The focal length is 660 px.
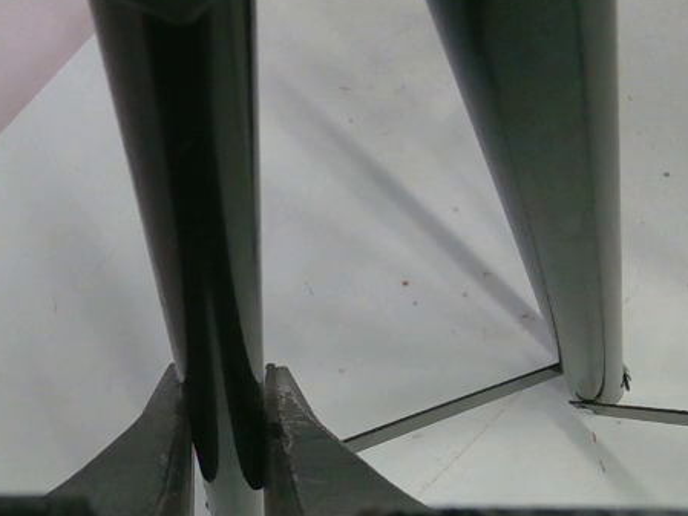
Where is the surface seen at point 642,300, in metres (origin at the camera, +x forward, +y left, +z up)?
(0.283, -0.118, -0.018)

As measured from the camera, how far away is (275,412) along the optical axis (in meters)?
0.109

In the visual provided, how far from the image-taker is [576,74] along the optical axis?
9.0cm

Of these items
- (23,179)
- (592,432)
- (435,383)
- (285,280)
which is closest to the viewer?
(592,432)

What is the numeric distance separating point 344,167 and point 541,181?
253 millimetres

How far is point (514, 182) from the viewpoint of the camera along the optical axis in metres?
0.113

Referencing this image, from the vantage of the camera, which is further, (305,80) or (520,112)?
(305,80)

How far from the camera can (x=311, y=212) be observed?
35.6 cm

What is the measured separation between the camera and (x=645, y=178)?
0.302 metres

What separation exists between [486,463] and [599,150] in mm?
201

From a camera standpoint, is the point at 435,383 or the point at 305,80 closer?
the point at 435,383

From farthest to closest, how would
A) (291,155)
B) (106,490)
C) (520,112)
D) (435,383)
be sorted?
(291,155) → (435,383) → (520,112) → (106,490)

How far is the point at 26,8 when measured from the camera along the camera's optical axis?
45.3 centimetres

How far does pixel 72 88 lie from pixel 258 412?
436 millimetres

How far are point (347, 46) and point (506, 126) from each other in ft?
1.011

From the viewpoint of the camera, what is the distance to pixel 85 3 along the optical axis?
477 millimetres

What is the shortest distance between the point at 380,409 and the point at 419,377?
23mm

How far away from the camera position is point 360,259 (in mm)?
336

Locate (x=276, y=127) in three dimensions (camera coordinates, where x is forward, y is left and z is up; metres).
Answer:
(0.386, 0.040, 0.075)

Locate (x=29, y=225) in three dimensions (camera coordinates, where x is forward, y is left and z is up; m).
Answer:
(0.437, 0.220, 0.023)

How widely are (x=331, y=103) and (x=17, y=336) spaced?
24.8 cm

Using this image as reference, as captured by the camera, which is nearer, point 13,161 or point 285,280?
point 285,280

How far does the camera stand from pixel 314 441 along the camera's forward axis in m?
0.096
